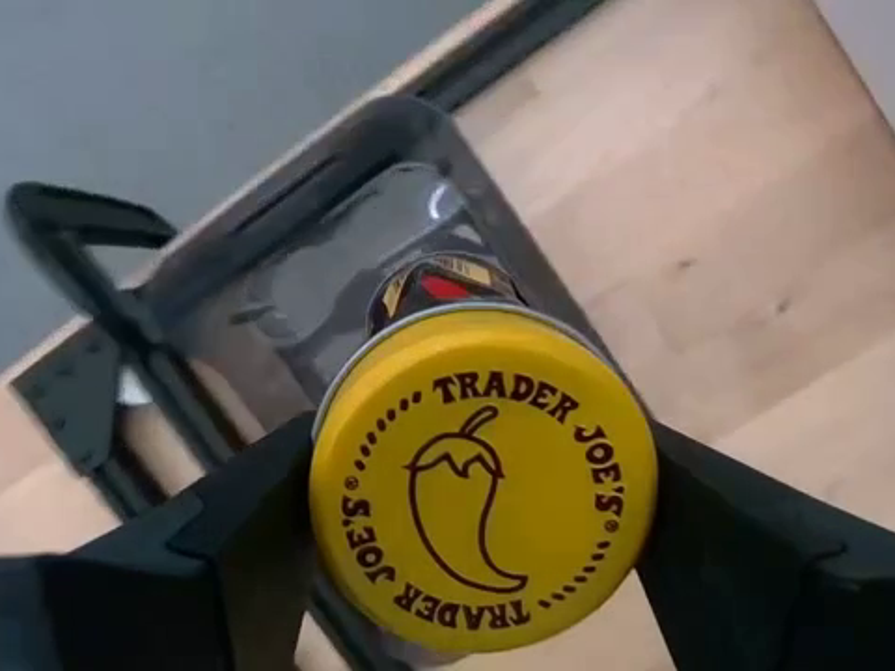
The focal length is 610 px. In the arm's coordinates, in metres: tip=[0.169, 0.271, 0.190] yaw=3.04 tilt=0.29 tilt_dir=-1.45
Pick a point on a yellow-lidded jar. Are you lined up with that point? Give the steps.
Yellow-lidded jar: pixel (481, 474)
Going straight down, the gripper lands at: (467, 447)
Error right in the image ≈ 0.002 m
Error up in the image ≈ 0.003 m
Image right, in the arm's axes = (cos(yaw), sin(yaw)) = (cos(3.04), sin(3.04)) = (-0.995, 0.101)
Image up, in the arm's axes = (-sin(yaw), cos(yaw)) = (-0.101, -0.995)
Move = error right × image right + error up × image up = 0.002 × (-0.995, 0.101) + 0.003 × (-0.101, -0.995) = (-0.002, -0.003) m
Goal = tip + move = (0.169, 0.271) + (-0.002, -0.003) = (0.167, 0.268) m
Length of the move = √((-0.002)² + (-0.003)²) = 0.004 m
Lined up (within 0.02 m)? 0.004 < 0.02, so yes
